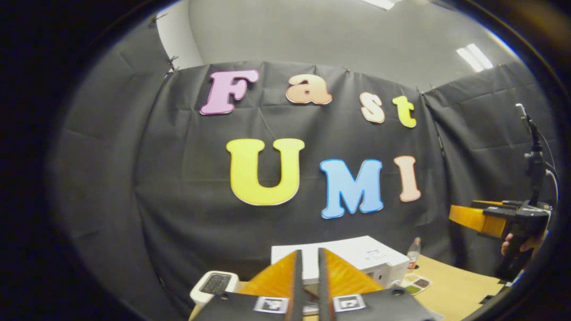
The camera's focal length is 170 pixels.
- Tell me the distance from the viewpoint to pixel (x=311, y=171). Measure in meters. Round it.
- Approx. 0.76 m
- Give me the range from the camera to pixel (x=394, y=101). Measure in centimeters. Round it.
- Approx. 95 cm
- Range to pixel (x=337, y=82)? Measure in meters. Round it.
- Approx. 0.91 m
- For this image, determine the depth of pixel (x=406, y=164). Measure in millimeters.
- Approx. 833 mm
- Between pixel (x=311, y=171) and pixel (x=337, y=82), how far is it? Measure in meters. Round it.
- Approx. 0.66 m
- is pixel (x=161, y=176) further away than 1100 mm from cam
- No
